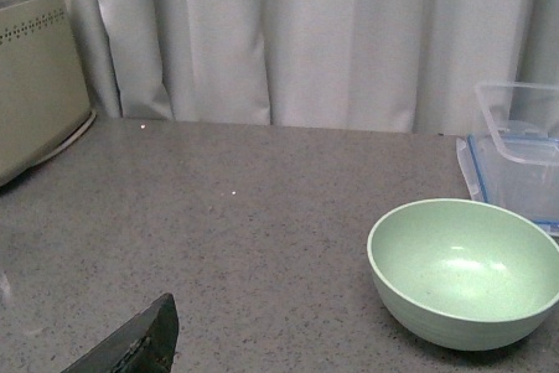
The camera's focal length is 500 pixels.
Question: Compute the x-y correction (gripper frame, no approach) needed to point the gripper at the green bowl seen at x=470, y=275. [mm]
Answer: right 105 millimeters, then down 184 millimeters

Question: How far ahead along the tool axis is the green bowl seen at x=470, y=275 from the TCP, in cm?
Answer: 23.6 centimeters

